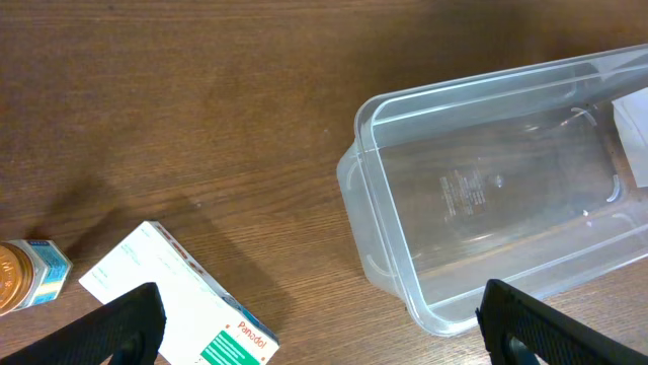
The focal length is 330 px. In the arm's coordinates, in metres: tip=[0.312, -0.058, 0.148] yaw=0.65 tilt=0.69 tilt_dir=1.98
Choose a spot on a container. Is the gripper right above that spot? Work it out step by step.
Container: pixel (34, 264)
Where the gripper would land: (282, 271)
Gap right in the image ≈ -0.143 m
Gap up in the image ≈ 0.006 m
Image right, in the arm's axes = (cos(yaw), sin(yaw)) = (cos(0.65), sin(0.65)) = (0.796, 0.605)
Image up, in the arm's axes = (-sin(yaw), cos(yaw)) = (-0.605, 0.796)
Move = gap right · image right + gap up · image up = -0.143 · (0.796, 0.605) + 0.006 · (-0.605, 0.796) = (-0.117, -0.082) m
Goal = tip + move = (0.312, -0.058) + (-0.117, -0.082) = (0.195, -0.140) m
Length of the move = √((-0.117)² + (-0.082)²) = 0.143 m
Lined up (within 0.02 m)? 0.143 ≥ 0.02, so no
